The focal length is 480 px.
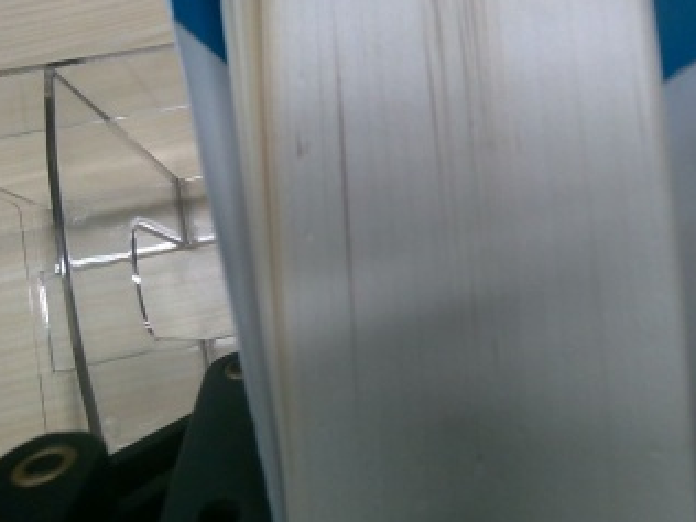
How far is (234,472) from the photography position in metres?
0.065

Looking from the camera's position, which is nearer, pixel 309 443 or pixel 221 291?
pixel 309 443

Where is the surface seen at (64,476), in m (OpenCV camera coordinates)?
(-0.036, 0.028, 0.064)

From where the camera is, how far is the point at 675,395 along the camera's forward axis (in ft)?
0.177

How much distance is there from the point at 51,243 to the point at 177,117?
103mm

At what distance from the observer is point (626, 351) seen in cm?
5.4

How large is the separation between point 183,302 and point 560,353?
257 millimetres

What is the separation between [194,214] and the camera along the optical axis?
28.8cm

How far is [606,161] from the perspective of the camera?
54 mm

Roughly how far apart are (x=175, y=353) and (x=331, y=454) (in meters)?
0.242

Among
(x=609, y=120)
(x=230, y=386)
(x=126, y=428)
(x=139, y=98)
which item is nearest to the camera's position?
(x=609, y=120)

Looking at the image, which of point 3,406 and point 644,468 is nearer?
point 644,468

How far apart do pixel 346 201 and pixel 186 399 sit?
251mm

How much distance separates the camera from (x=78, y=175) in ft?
0.958

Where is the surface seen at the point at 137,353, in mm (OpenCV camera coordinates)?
(-119, 52, 278)

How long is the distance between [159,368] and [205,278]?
57 mm

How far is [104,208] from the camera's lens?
0.289 m

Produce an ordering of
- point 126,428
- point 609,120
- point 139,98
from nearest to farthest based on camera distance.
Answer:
point 609,120 → point 139,98 → point 126,428

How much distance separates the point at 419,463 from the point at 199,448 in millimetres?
33

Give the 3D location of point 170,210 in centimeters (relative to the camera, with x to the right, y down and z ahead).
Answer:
(-10.4, -3.0, 28.9)

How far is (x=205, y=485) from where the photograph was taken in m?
0.063

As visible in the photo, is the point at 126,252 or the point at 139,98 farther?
the point at 126,252

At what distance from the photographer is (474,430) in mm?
56
